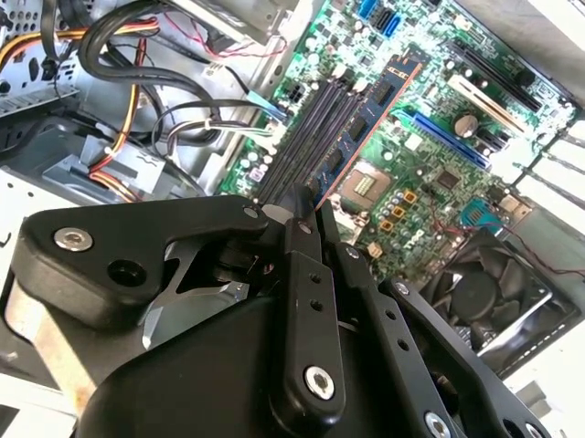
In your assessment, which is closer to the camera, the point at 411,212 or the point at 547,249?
the point at 547,249

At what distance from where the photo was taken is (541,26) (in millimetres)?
230

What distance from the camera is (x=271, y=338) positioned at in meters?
0.076

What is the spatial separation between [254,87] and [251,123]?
0.032 m

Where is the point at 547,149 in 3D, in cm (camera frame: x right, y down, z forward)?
(24.1, -6.5, 33.7)

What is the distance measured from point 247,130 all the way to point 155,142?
9.0 cm

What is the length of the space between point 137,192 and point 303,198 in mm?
204

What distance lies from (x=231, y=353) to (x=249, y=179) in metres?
0.282

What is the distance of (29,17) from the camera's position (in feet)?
0.712

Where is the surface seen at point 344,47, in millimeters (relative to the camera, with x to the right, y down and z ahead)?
(43, -138, 290)

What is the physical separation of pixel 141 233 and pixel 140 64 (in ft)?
0.838

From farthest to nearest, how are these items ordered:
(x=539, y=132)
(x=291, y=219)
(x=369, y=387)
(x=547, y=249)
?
(x=539, y=132) → (x=547, y=249) → (x=291, y=219) → (x=369, y=387)

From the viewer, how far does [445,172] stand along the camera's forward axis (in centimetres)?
34.3

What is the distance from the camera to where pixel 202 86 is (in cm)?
30.5

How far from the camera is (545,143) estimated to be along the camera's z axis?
1.097ft

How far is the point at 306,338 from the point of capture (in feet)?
0.229

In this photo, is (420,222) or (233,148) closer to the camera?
(233,148)

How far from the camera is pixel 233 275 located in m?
0.109

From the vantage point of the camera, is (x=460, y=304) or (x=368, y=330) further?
(x=460, y=304)

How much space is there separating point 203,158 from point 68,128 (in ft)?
0.368

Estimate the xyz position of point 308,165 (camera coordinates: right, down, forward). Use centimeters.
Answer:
(1.6, -4.9, 33.3)

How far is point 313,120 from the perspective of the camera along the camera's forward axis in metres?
0.313

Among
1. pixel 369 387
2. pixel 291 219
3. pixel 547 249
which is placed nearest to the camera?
pixel 369 387
